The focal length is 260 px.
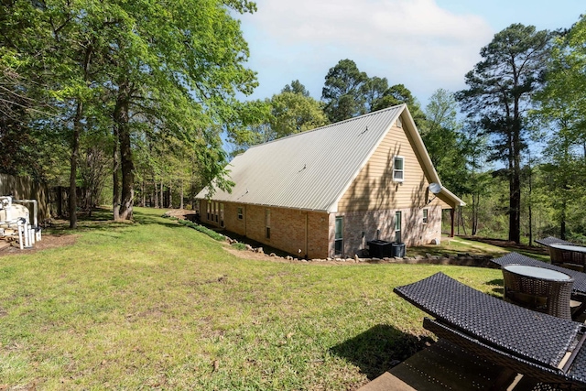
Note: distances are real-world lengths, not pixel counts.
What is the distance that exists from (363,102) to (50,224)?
3991cm

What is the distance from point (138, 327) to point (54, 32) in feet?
40.1

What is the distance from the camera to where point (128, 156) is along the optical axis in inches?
594

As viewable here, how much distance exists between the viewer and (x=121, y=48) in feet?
39.2

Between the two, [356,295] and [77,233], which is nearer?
[356,295]

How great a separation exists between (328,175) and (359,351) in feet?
31.6

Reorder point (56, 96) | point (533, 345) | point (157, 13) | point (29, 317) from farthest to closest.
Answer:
point (157, 13) → point (56, 96) → point (29, 317) → point (533, 345)

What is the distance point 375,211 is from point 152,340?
449 inches

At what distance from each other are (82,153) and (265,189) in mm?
15252

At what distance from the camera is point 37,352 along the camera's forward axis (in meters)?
3.67

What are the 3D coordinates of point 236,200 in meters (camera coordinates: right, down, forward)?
(-3.85, 0.31, 17.86)

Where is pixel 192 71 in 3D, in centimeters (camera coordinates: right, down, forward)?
(-508, -627, 1323)

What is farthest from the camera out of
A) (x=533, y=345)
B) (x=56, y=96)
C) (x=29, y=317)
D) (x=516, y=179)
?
(x=516, y=179)

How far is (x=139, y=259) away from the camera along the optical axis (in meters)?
8.42

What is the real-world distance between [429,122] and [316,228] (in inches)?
906

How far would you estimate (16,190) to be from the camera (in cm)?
1199

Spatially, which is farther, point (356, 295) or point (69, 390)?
point (356, 295)

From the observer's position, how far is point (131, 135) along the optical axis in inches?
619

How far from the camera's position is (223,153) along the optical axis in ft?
50.2

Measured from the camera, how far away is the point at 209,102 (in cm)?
1344

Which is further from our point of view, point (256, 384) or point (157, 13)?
point (157, 13)

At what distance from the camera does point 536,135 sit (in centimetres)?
2080

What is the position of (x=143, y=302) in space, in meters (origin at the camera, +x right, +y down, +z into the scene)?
(-3.10, 2.22, 5.40)
